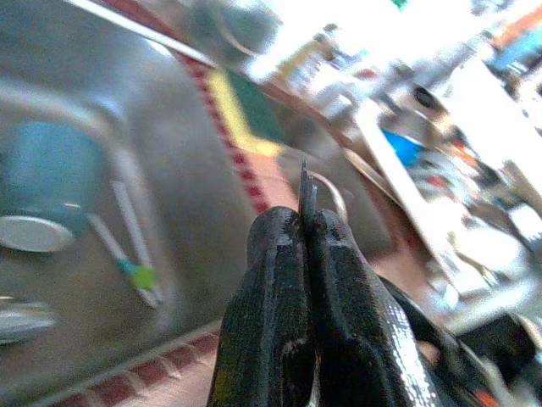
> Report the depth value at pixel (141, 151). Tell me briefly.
It's about 419 millimetres away.
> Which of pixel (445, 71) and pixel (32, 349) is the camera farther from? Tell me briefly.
Pixel (445, 71) is more distant.
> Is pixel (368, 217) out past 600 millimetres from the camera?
yep
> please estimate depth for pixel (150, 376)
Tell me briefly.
Around 172 millimetres.
